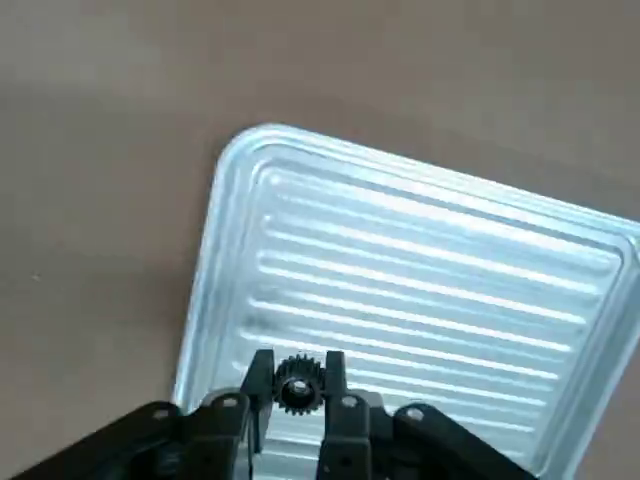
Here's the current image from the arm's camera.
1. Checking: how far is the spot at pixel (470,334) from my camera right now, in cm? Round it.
The spot at pixel (470,334) is at a depth of 23 cm.
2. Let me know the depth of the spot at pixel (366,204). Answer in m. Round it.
The spot at pixel (366,204) has a depth from the camera of 0.20 m.
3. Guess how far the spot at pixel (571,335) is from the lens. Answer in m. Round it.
The depth of the spot at pixel (571,335) is 0.23 m.
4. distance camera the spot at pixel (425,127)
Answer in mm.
The distance from the camera to the spot at pixel (425,127) is 198 mm.
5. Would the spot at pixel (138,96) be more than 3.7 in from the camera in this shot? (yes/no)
yes
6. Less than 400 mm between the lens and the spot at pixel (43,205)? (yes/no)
yes
